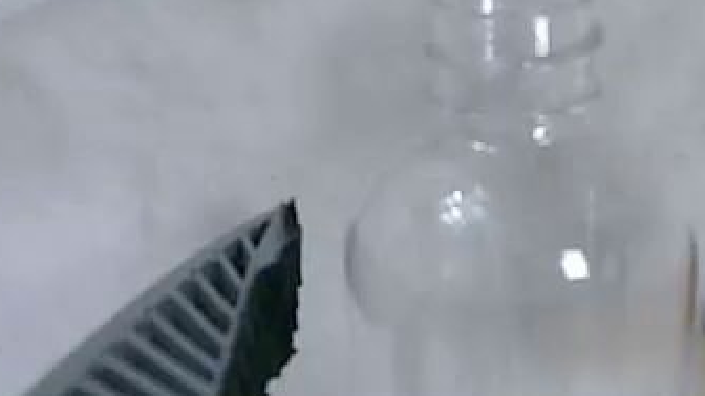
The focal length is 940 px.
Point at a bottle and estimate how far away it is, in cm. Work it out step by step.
Pixel: (519, 279)
Edge pixels: (349, 281), (687, 281)
Span in pixels = 687 - 349 = 338 px
Actual span ≈ 4.7 cm
Distance = focal length × actual span / span in pixels = 940 × 4.7 / 338 = 13.1 cm
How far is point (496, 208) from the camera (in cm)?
12.8
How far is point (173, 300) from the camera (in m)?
0.105
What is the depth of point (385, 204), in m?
0.131
